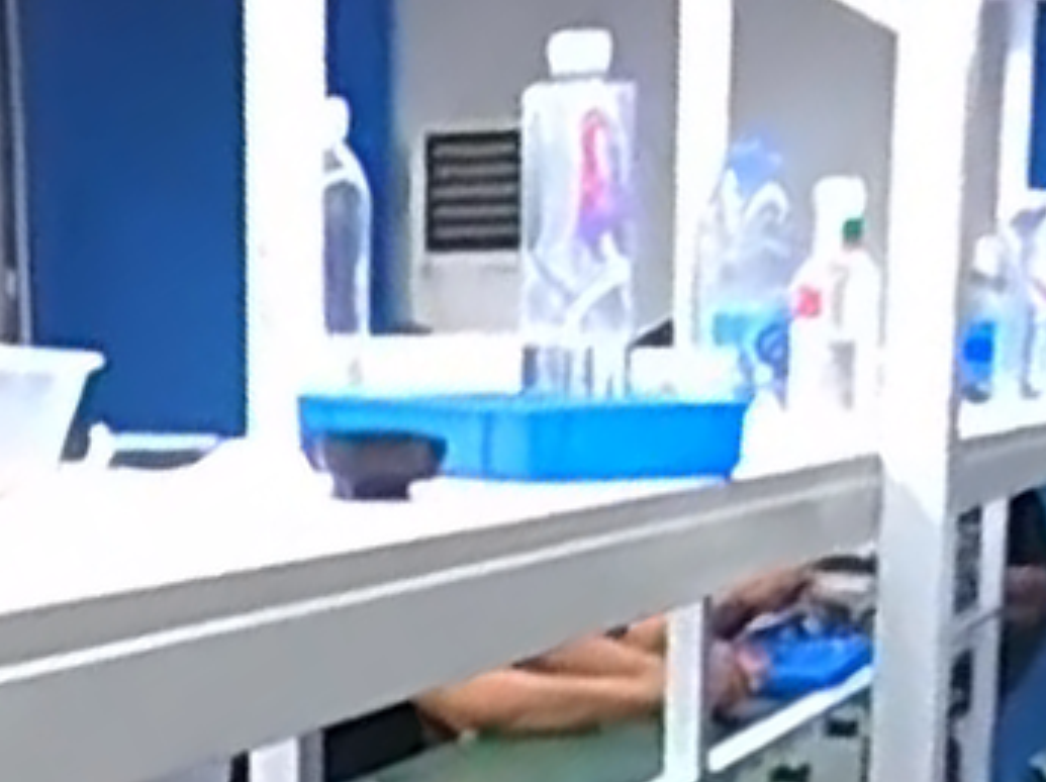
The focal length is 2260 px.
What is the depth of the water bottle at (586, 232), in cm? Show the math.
Edges: (577, 28), (575, 392)
Actual size ≈ 20.6 cm
Apparent size = √((577 − 575)² + (392 − 28)²) = 364 px
Distance from the camera = focal length × actual size ÷ apparent size = 2260 × 20.6 ÷ 364 = 127.9 cm
